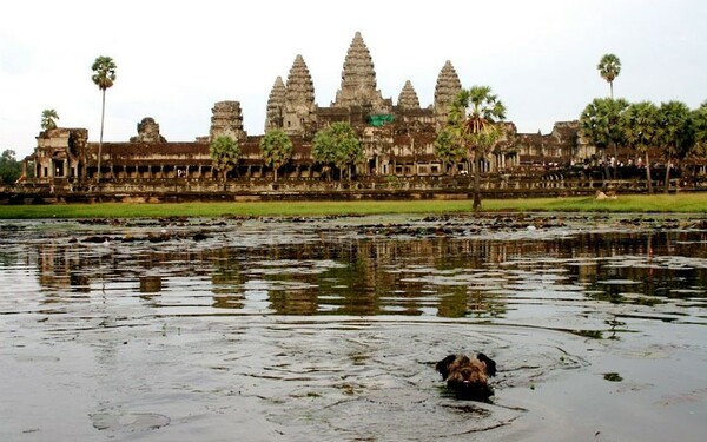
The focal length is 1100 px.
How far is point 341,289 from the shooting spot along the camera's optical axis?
20656mm

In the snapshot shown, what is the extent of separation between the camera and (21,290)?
21359mm

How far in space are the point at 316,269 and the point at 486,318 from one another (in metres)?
9.38

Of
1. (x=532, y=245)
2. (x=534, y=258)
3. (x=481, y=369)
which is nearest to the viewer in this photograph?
(x=481, y=369)

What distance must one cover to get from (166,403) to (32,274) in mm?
15206

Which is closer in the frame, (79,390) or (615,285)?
(79,390)

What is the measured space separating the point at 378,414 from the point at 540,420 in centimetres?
151

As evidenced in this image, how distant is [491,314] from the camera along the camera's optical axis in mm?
16922

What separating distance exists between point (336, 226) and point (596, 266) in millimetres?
23499

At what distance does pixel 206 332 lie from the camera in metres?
15.3

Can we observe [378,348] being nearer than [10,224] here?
Yes

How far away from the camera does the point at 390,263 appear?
26828 mm

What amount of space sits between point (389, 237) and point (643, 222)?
48.5ft

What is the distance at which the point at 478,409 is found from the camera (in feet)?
34.9

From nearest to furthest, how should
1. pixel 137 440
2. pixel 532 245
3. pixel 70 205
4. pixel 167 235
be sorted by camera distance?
pixel 137 440 → pixel 532 245 → pixel 167 235 → pixel 70 205

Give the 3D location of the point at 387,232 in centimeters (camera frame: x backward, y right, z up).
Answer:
(-4109, 125, -44)

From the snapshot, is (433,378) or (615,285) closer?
(433,378)

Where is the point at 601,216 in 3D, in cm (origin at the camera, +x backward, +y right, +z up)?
(-5659, 1276, 24)

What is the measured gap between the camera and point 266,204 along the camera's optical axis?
7956 centimetres

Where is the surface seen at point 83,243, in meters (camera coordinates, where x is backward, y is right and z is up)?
(-36.88, -9.07, -0.75)

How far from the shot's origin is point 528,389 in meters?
11.5

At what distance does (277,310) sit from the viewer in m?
17.5

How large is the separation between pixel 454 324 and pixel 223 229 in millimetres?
32508
